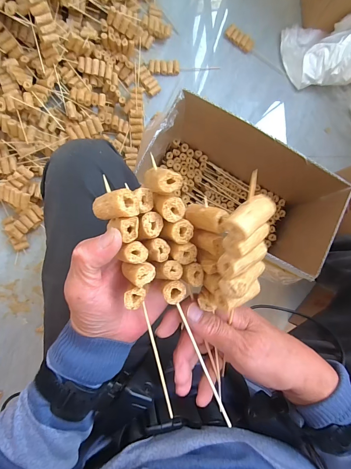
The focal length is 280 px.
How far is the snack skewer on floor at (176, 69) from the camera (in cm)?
82.5
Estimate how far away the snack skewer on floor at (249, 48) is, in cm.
86.6
